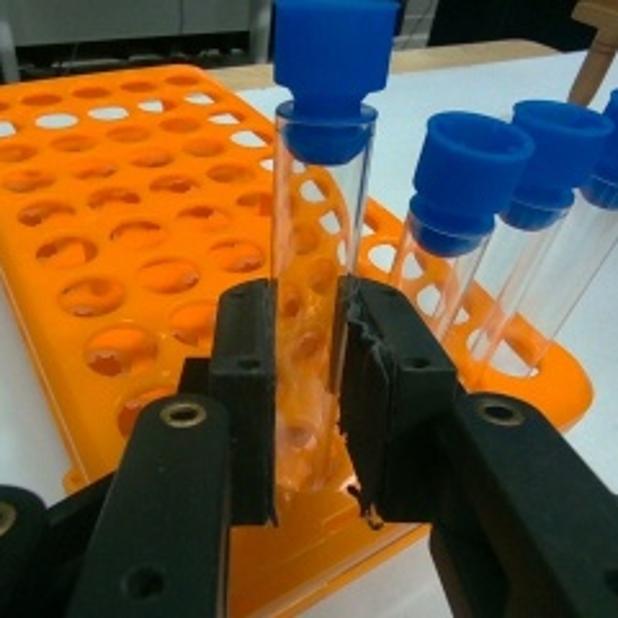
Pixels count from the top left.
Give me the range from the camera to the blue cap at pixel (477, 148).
8.9cm or so.
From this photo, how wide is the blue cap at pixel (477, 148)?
I'd estimate 1.4cm.
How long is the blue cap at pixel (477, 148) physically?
2.3cm, roughly.
